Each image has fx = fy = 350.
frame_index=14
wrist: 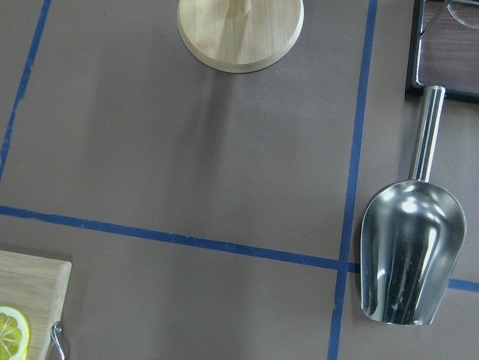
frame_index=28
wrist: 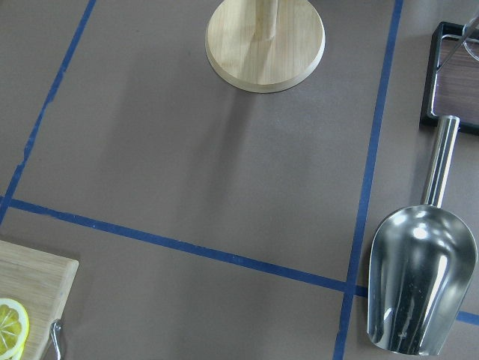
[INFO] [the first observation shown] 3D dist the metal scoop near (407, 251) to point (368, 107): 165 millimeters
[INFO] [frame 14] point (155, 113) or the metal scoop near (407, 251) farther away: Point (155, 113)
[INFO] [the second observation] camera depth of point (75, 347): 361 millimeters
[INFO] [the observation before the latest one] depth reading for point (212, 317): 367 millimeters
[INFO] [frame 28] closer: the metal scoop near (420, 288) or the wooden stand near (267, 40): The metal scoop
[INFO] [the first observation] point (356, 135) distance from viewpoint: 393 millimeters
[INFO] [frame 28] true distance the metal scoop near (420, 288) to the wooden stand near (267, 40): 328 millimeters
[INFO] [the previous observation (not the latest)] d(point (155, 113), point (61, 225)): 165 millimeters
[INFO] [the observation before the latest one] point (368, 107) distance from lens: 398 millimeters
